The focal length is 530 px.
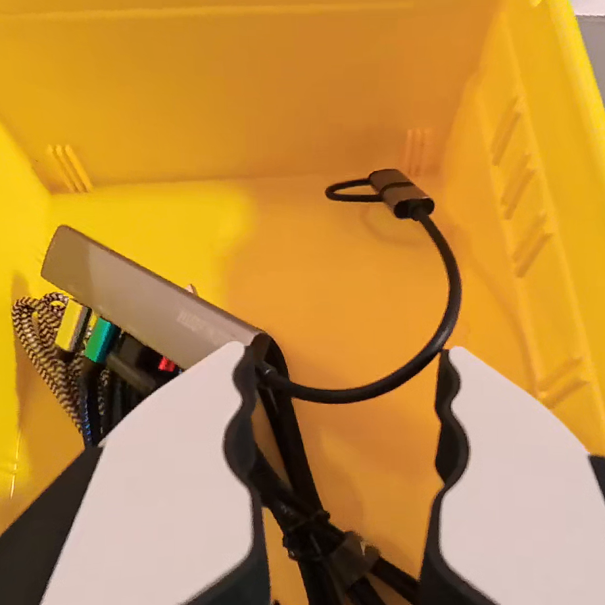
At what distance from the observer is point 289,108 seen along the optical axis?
0.234 meters

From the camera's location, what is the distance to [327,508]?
0.622 ft

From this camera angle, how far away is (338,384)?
0.213 metres

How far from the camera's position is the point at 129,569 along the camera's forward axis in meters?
0.069

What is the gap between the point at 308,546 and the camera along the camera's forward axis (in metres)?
0.164

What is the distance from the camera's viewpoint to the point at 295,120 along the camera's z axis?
0.238 metres

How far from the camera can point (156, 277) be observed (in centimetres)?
17.7

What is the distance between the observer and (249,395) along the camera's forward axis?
124 mm
